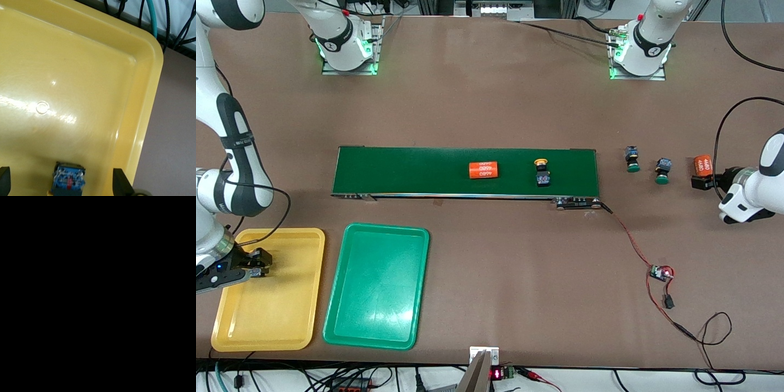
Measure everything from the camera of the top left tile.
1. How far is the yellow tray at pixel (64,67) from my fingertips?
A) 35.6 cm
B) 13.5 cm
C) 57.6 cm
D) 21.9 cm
B
